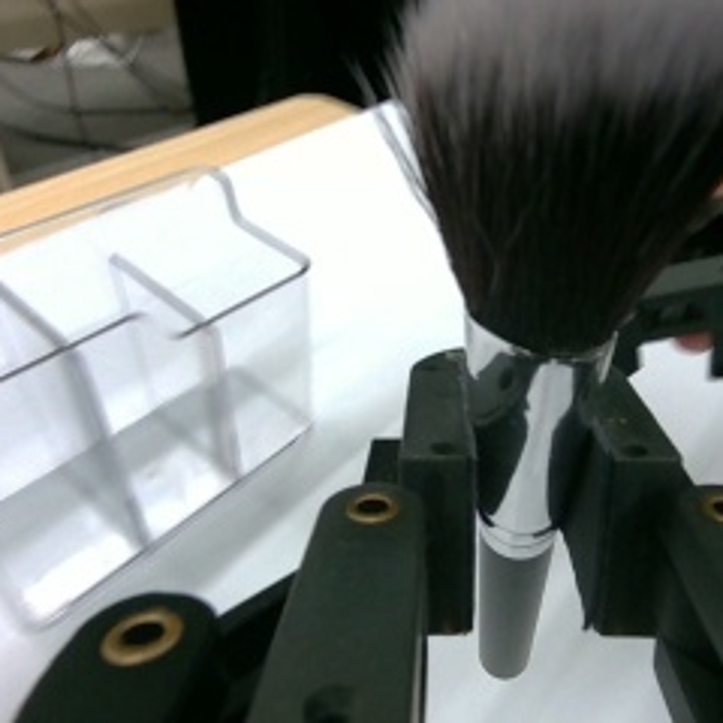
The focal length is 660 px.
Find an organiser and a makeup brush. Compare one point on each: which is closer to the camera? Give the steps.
Organiser: at (70, 372), depth ≈ 17.3 cm
Makeup brush: at (588, 103), depth ≈ 5.4 cm
Comparison: 5.4 < 17.3
Closer: makeup brush
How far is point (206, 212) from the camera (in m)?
0.25
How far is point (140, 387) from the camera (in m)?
0.20
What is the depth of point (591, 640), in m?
0.23
